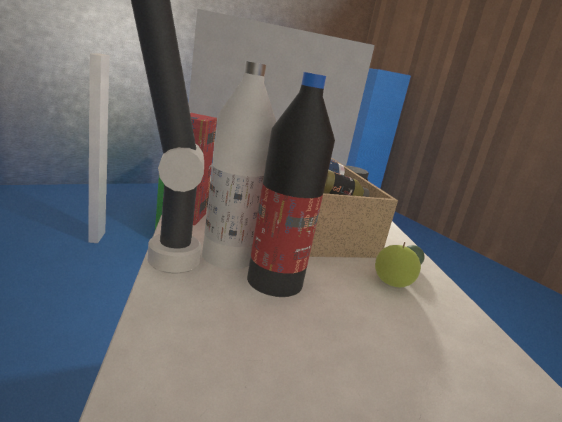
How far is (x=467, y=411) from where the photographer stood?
42.8 cm

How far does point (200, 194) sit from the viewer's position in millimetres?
751

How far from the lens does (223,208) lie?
1.947 feet

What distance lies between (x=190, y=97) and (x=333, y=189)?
0.731 m

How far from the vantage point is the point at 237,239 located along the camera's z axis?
0.610 meters

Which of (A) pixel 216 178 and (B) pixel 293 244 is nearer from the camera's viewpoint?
(B) pixel 293 244

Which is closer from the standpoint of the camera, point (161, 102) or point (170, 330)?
point (170, 330)

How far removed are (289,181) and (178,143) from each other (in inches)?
6.21

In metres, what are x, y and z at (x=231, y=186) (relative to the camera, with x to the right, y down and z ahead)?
(-0.073, -0.036, 0.580)

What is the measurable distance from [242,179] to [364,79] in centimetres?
90.4

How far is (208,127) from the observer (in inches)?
28.14

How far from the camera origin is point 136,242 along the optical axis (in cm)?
249.3

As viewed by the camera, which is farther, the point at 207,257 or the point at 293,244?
the point at 207,257

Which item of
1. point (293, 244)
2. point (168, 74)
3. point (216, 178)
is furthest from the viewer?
point (216, 178)

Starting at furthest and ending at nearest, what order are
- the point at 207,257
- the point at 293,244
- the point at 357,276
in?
the point at 357,276 → the point at 207,257 → the point at 293,244

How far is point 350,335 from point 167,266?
276mm

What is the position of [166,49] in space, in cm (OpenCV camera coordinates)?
(-14.2, -20.0, 48.8)

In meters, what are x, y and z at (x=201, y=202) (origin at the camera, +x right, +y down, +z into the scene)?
(-0.156, -0.016, 0.768)

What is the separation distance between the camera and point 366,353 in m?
0.490

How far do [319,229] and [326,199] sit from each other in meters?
0.058

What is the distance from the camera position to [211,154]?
764mm

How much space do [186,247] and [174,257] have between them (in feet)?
0.095

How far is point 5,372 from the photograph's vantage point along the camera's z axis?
4.636 feet
